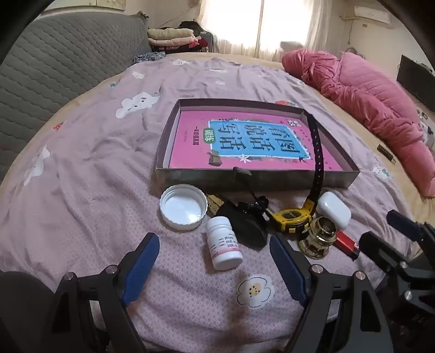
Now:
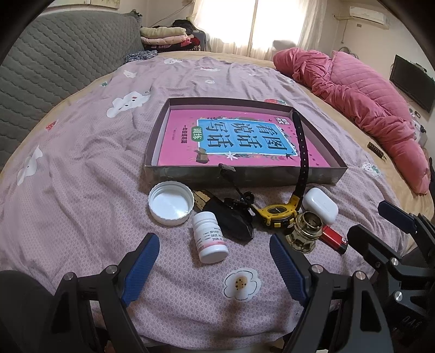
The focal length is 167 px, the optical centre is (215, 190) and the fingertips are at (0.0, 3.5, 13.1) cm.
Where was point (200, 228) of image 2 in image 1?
[214, 234]
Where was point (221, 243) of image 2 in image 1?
[236, 249]
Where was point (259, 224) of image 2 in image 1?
[274, 230]
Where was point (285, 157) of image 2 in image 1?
[298, 160]
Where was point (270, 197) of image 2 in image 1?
[284, 202]
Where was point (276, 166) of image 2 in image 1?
[290, 170]
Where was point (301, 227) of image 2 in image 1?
[315, 232]
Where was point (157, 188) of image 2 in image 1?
[169, 191]
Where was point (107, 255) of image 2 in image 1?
[117, 259]
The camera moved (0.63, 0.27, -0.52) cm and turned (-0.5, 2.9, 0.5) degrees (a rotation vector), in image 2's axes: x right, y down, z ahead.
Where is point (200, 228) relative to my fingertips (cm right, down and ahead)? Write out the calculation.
Same point in image 1: (214, 234)
Lens distortion: small
Corrected for the turn = (214, 234) rotated by (0.5, -2.9, -0.5) degrees = (206, 233)
Shift in x = 206 - 200 = 6 px, too small to triangulate
Estimated depth ≈ 15.4 cm
Right of the camera = (x - centre x) × depth / focal length = (200 - 215) × 15.4 / 167 = -1.4 cm
Down from the camera = (y - centre y) × depth / focal length = (228 - 190) × 15.4 / 167 = 3.5 cm
Offset = (right, down, depth) - fingertips = (-1.4, 3.5, 15.4) - (0.0, 3.5, 13.1) = (-1.4, 0.0, 2.3) cm
If I closed now, would that point be between the fingertips? no
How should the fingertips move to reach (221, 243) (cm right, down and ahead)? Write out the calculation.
Same point in image 1: (236, 249)
Lens distortion: small
Corrected for the turn = (236, 249) rotated by (0.5, -2.9, -0.5) degrees = (228, 247)
Shift in x = 228 - 221 = 7 px, too small to triangulate
Estimated depth ≈ 14.3 cm
Right of the camera ≈ 0.5 cm
Down from the camera ≈ 4.7 cm
Offset = (right, down, depth) - fingertips = (0.5, 4.7, 14.3) - (0.0, 3.5, 13.1) = (0.5, 1.2, 1.2) cm
If I closed now, would that point be between the fingertips? maybe
